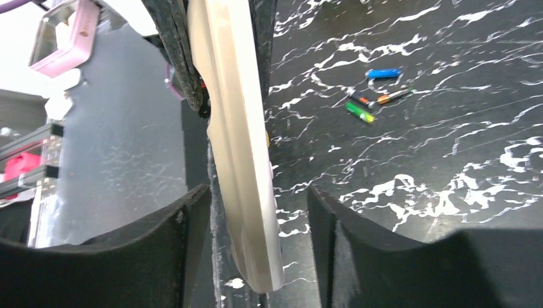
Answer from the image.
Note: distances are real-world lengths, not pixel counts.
| the point at 38,113 → the point at 138,43 length | 33 inches. |
| viewer distance to the point at 258,206 | 4 inches. |
| camera-nearest of the point at 217,81 and the point at 359,42 | The point at 217,81. |
| nearer the camera, the point at 38,113 or the point at 138,43 | The point at 138,43. |
| distance between the point at 31,172 and the point at 217,81 | 32 inches. |
| distance from the point at 258,206 to the point at 347,293 | 2 inches. |
